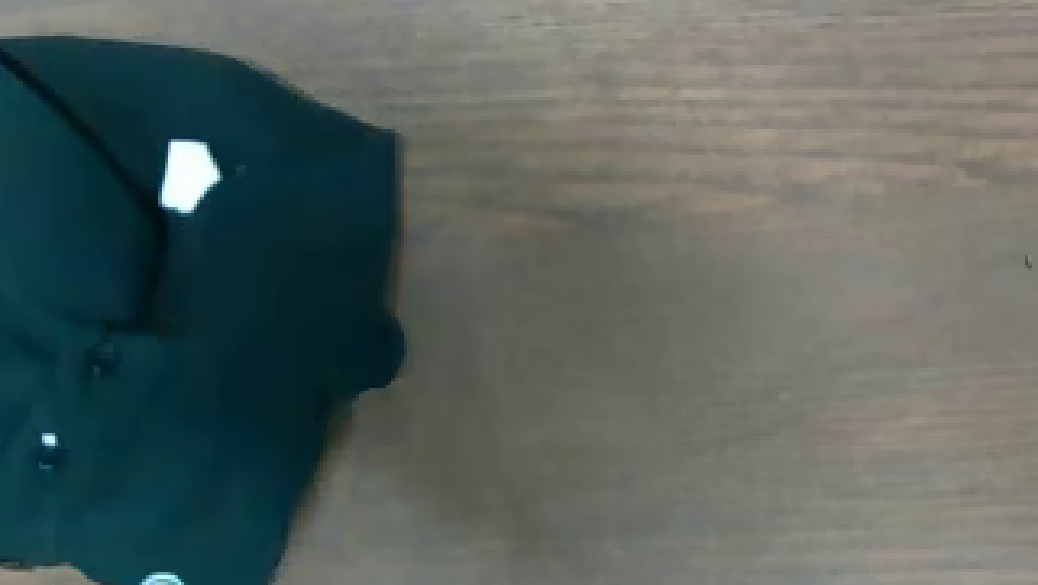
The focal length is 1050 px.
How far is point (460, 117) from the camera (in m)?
0.465
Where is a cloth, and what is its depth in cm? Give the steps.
Location: (114, 353)
Edges: (42, 563), (225, 59)
Span in pixels = √((225 - 42)² + (563 - 59)²) = 536 px
True span ≈ 20.6 cm
Depth = focal length × true span / span in pixels = 1050 × 20.6 / 536 = 40.4 cm
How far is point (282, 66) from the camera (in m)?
0.482
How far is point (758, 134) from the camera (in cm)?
45.3
